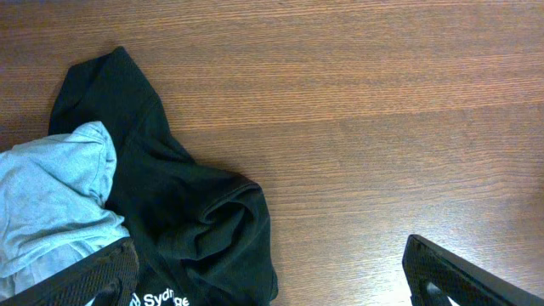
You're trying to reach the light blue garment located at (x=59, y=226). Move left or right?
Left

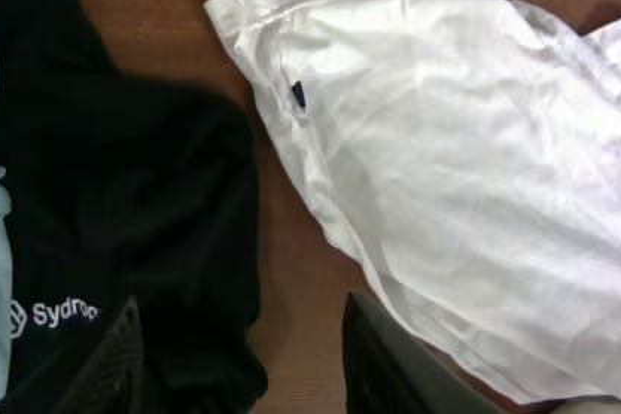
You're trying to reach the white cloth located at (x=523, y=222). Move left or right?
Right

